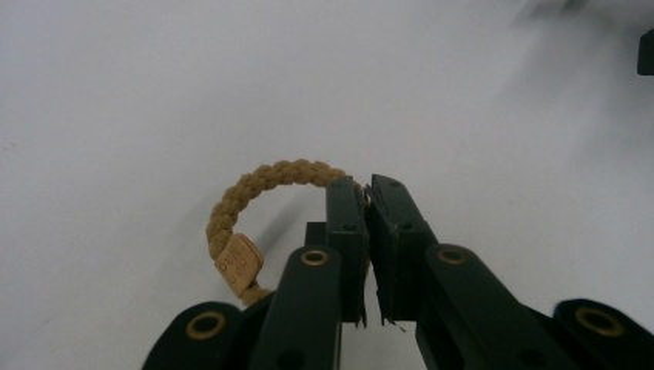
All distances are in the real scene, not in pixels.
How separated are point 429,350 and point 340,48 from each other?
18.1cm

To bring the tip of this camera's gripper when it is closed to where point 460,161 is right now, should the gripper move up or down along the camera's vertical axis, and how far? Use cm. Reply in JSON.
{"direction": "up", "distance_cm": 2.0}

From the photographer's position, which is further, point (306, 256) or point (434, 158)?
point (434, 158)

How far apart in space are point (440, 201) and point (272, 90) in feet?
0.358

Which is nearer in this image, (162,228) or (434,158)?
(162,228)

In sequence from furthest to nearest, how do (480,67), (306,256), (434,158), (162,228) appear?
1. (480,67)
2. (434,158)
3. (162,228)
4. (306,256)

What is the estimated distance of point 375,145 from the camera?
175mm

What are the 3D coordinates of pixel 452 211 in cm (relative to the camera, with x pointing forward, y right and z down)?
(16.0, 6.0, 1.3)

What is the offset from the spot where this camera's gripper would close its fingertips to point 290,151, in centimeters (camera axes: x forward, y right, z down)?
(5.8, -2.8, -2.5)

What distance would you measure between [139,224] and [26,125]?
88mm

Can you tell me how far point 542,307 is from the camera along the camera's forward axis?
14.2 centimetres

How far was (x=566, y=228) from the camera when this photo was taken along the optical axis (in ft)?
0.520

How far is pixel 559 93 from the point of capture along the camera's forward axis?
0.647ft

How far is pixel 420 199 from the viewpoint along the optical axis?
6.39 inches

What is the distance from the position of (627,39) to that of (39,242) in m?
0.354

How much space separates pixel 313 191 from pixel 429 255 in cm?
9.5

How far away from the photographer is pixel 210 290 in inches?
5.50

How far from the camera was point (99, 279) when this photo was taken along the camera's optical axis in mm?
140

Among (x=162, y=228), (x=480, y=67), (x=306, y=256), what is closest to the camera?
(x=306, y=256)

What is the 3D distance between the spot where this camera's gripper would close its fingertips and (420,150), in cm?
7.7

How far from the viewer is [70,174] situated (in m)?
0.160

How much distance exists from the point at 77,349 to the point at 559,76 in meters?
0.281

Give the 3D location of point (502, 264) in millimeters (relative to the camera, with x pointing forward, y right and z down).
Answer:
(150, 79, 36)

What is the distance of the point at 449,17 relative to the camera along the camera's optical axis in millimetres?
223

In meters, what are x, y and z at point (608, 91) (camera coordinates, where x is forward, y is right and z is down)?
(0.199, 0.168, -0.056)

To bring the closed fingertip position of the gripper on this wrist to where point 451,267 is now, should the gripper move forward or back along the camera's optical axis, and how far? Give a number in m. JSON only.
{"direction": "back", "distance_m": 0.045}

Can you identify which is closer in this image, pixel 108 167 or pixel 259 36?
pixel 108 167
